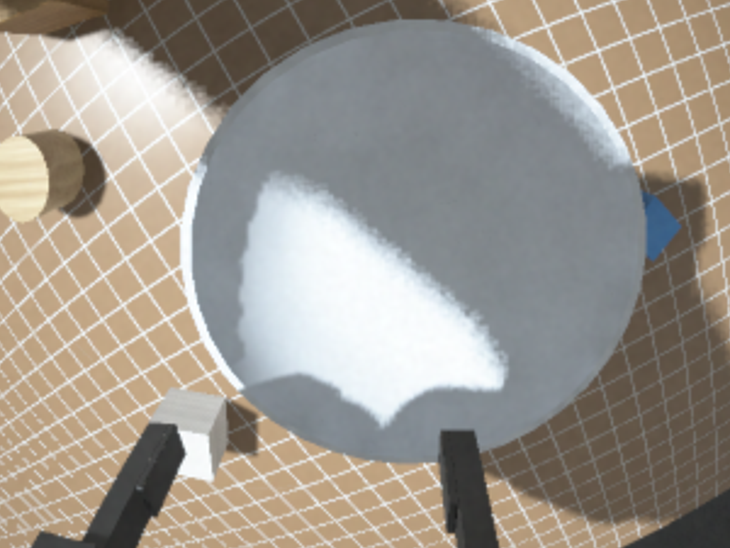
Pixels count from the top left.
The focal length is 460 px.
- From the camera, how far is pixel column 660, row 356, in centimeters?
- Around 18.4 cm.
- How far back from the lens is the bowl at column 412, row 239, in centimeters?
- Around 16.5 cm.
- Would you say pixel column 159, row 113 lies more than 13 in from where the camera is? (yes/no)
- No.
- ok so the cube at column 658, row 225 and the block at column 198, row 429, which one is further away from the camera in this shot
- The block.
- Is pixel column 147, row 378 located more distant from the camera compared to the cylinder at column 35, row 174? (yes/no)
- Yes.
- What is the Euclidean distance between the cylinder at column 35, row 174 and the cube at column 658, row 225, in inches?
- Around 9.0 in.
